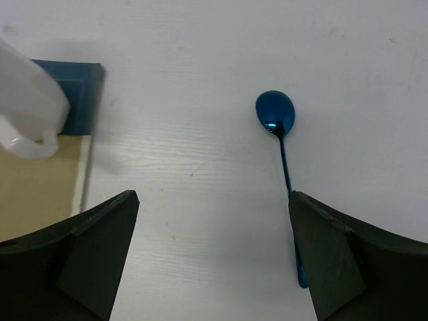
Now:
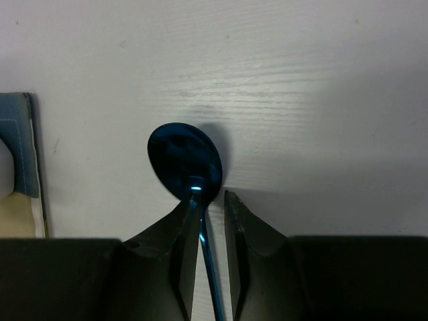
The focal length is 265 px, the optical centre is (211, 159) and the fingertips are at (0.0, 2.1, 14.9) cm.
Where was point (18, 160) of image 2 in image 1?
[74, 109]
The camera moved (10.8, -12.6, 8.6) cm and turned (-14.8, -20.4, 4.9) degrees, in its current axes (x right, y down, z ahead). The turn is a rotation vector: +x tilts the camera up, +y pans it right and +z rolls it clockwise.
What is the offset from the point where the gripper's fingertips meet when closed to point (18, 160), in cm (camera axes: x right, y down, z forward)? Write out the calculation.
Match in image 1: (74, 109)
Lens distortion: small
With the camera's turn undone = (74, 109) rotated by (14.8, 20.4, -4.9) degrees = (167, 51)
Shift in x = 167 - 18 = 149 px
Pixels from centre = 167 - 211 = -44 px
Depth = (focal length * move right - pixels from centre * move ahead) / shift = (265 * 10.8 - (-44) * 8.6) / 149 = (2862 - (-378.4)) / 149 = 3240.4 / 149 = 21.7 cm
Right of the camera: about -16.1 cm
Down from the camera: about 0.1 cm
From the fingertips = (right, down, depth) - fingertips = (-16.1, 0.1, 21.7) - (0.0, 2.1, 14.9) = (-16.1, -2.0, 6.8) cm
Between the fingers? no
